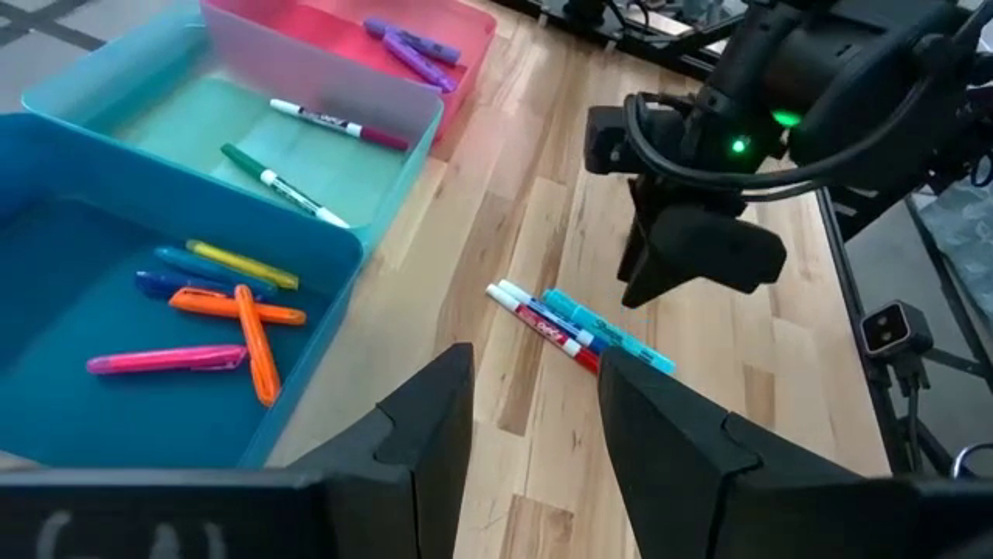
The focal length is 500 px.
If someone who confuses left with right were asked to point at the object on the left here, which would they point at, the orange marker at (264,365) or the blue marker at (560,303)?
the blue marker
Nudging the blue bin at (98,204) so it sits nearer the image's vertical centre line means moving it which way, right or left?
right
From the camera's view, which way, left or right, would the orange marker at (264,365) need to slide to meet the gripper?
right
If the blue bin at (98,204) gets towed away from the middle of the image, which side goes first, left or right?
left
